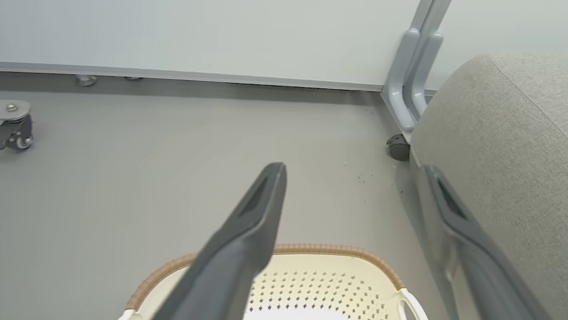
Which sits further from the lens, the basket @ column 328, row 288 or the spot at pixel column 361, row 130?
spot at pixel column 361, row 130
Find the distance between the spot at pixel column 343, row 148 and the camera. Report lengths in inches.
29.5
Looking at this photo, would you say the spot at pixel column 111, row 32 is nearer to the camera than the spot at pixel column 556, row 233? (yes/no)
No.
